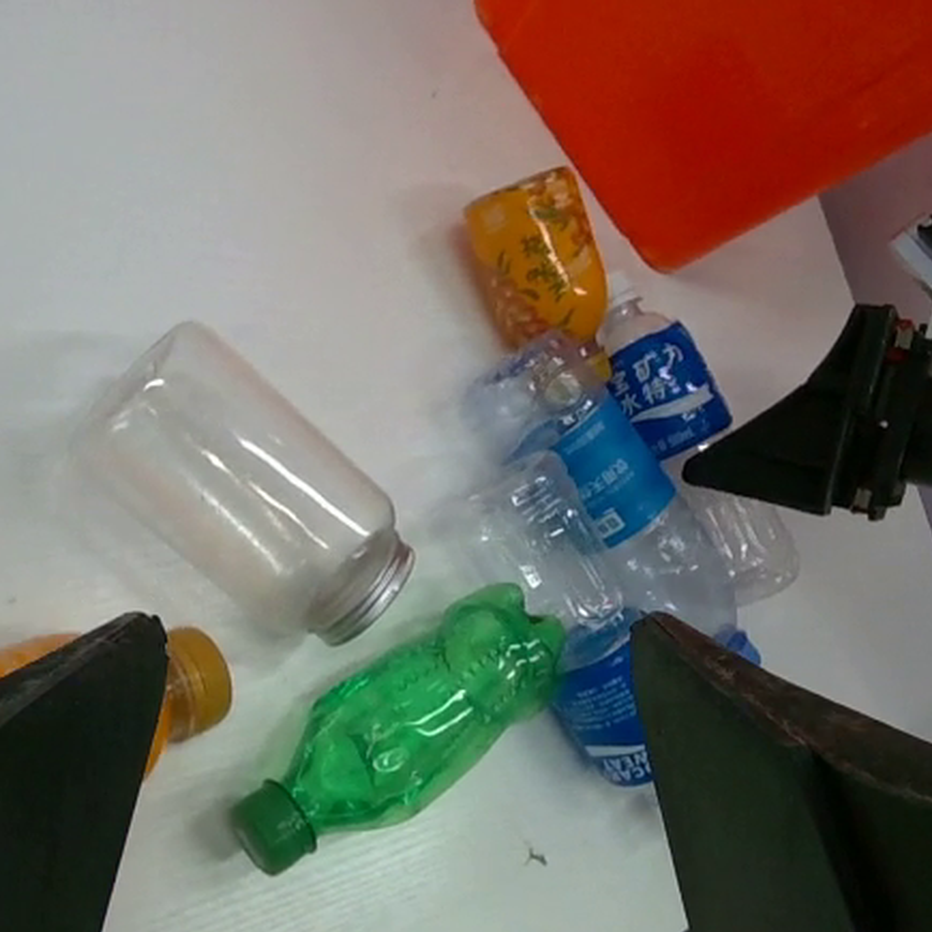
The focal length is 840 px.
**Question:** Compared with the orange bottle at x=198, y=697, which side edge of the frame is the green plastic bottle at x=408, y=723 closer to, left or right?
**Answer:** Right

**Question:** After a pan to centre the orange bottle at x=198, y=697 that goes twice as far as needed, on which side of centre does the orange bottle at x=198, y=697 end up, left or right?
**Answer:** Right

